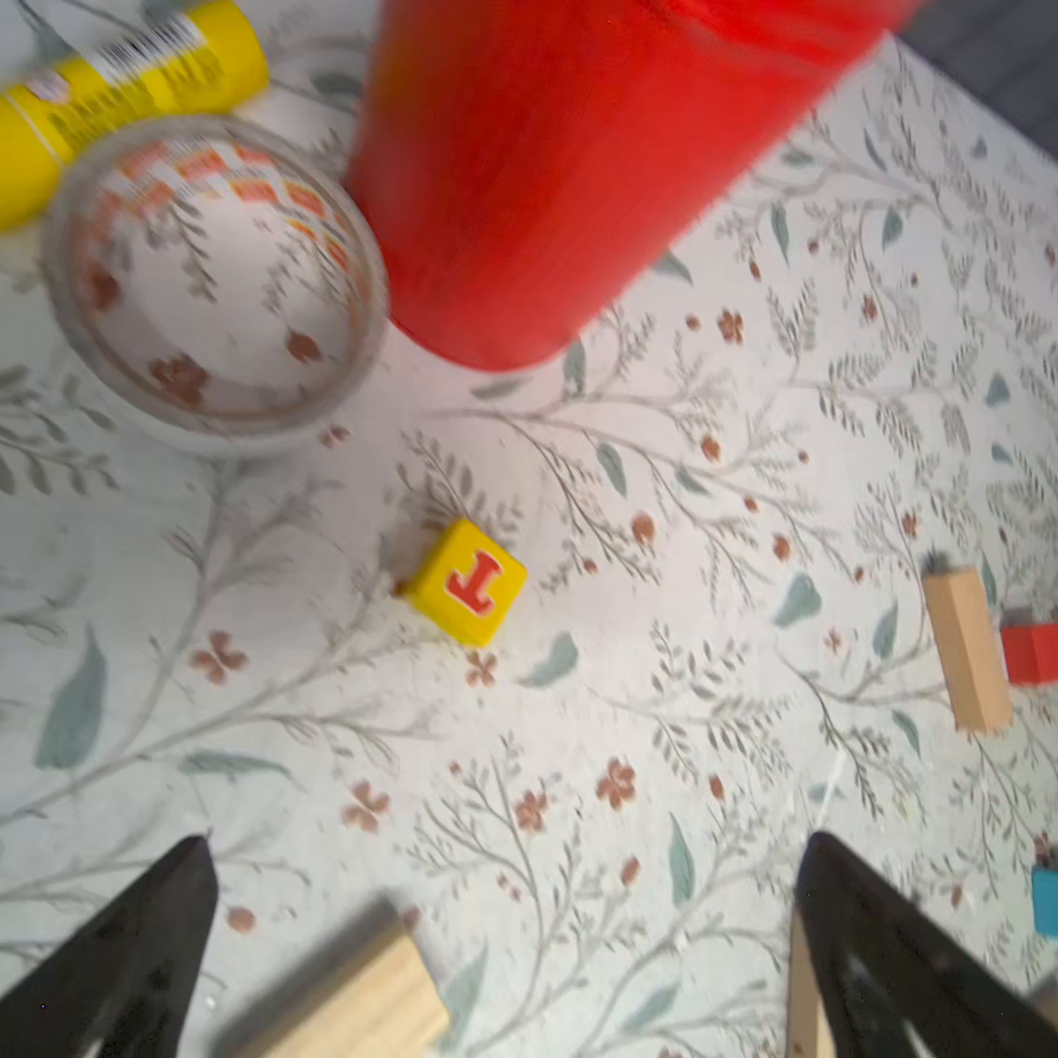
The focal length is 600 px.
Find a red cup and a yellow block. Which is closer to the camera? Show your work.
Red cup: pixel (561, 122), depth ≈ 12.5 cm
Yellow block: pixel (466, 585), depth ≈ 19.2 cm
Compare the depths: 12.5 < 19.2
Answer: red cup
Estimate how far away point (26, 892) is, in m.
0.15
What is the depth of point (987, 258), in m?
0.39
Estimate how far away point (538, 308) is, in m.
0.19
